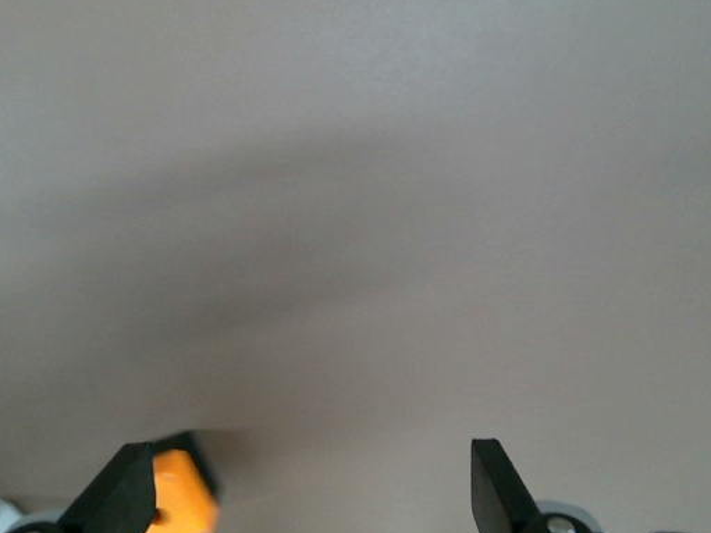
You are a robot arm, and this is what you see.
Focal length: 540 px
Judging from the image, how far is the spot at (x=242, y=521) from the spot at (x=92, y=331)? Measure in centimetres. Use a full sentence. From the spot at (x=242, y=521) to the spot at (x=92, y=331) it is 25.2 cm.
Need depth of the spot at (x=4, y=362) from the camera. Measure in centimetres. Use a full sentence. The camera is separated from the spot at (x=4, y=362) by 50.3 cm.
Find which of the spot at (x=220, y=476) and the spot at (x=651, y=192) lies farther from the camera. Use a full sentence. Of the two, the spot at (x=220, y=476) and the spot at (x=651, y=192), the farther is the spot at (x=220, y=476).
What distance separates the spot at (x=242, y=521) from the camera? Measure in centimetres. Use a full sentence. The z-distance from the camera to the spot at (x=242, y=521) is 56.7 cm.
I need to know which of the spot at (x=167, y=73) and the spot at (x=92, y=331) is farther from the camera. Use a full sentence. Checking the spot at (x=167, y=73) against the spot at (x=92, y=331), the farther from the camera turns out to be the spot at (x=92, y=331).
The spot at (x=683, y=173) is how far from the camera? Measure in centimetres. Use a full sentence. Relative to the camera, the spot at (x=683, y=173) sits at a depth of 45.9 cm.
